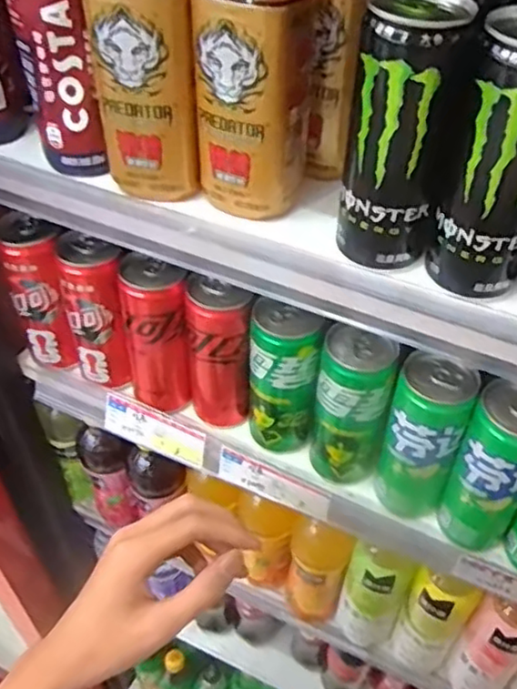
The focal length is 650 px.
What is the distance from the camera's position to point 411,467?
486 millimetres

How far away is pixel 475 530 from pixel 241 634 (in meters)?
0.58

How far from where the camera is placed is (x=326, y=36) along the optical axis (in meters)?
0.41

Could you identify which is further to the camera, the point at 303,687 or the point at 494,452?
the point at 303,687

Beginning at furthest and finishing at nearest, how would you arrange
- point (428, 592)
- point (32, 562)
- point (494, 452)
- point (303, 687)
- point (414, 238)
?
point (32, 562) → point (303, 687) → point (428, 592) → point (494, 452) → point (414, 238)

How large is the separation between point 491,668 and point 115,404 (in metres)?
0.43

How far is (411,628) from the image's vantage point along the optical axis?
2.048 ft

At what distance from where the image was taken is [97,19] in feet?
1.23

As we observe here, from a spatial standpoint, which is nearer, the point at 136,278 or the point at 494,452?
the point at 494,452

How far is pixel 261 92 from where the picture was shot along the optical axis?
0.38 m

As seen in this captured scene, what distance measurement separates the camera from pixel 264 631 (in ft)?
3.06

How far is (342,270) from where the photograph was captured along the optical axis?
0.40 metres

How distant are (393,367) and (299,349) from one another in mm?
72

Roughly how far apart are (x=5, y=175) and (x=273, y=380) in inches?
9.60

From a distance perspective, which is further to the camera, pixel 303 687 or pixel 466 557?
pixel 303 687

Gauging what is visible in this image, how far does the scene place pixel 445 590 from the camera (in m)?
0.57

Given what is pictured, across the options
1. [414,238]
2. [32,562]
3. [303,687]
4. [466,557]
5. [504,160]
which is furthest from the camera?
[32,562]

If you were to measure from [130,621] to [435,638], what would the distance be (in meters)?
0.34

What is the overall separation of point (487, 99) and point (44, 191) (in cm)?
30.4

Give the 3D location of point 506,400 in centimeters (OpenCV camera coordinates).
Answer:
(16.9, 3.9, 43.5)

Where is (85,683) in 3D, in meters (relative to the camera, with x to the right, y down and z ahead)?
(-0.108, 0.212, 0.406)

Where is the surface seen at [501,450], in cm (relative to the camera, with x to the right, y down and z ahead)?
(16.5, 7.1, 43.0)

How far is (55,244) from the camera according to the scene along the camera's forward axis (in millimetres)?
560
